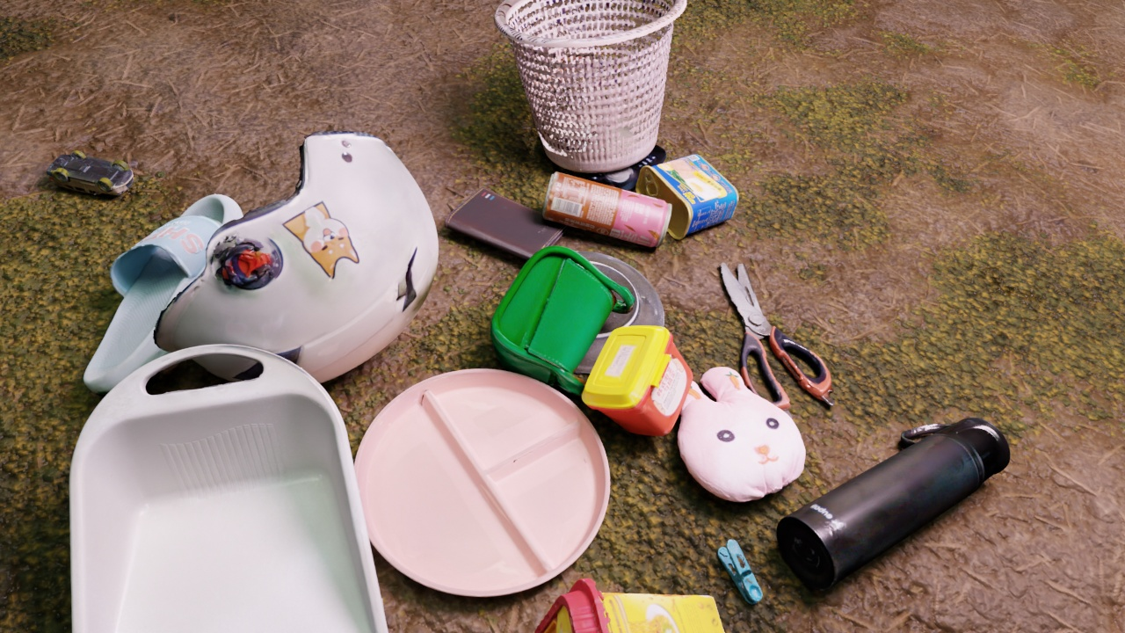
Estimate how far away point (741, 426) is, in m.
0.76
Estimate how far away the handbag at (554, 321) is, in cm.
81.9
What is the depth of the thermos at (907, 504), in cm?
75.1
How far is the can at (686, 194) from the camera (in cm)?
100.4
